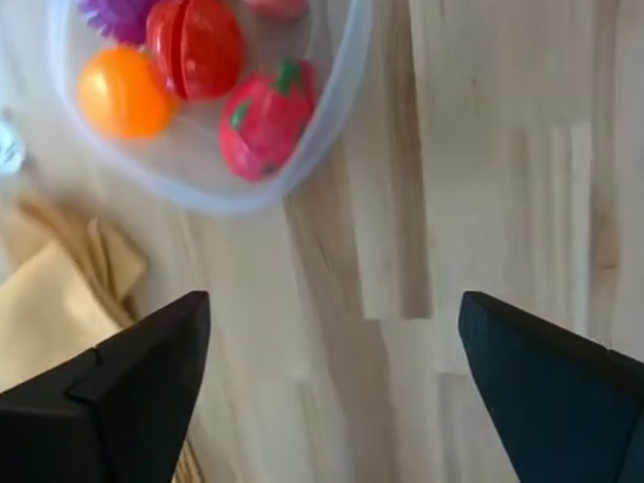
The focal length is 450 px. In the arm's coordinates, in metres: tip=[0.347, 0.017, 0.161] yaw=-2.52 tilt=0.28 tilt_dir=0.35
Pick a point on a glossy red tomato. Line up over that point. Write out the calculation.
Glossy red tomato: pixel (194, 32)
Where the gripper would land: (398, 195)
Offset right in the picture ≈ -0.100 m
Offset up in the picture ≈ 0.086 m
Picture right, in the arm's axes = (cos(yaw), sin(yaw)) = (cos(-2.52), sin(-2.52)) = (-0.813, -0.582)
Picture up, in the arm's axes = (-sin(yaw), cos(yaw)) = (0.582, -0.813)
Move = offset right * picture right + offset up * picture up = -0.100 * (-0.813, -0.582) + 0.086 * (0.582, -0.813) = (0.131, -0.012) m
New position = tip + move = (0.347, 0.017) + (0.131, -0.012) = (0.478, 0.005) m
Length of the move = sqrt(0.131^2 + (-0.012)^2) = 0.132 m
Lined up before moving (within 0.02 m)? 0.132 >= 0.02, so no
